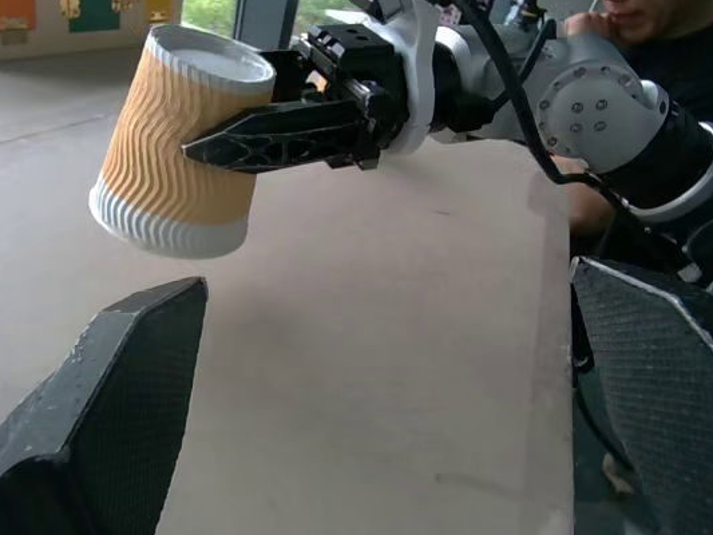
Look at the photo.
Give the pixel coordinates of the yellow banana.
I can't tell, because I don't see any yellow banana.
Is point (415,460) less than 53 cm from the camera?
yes
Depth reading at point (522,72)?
roughly 27.4 cm
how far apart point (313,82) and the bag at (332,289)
This photo doesn't show any bag.
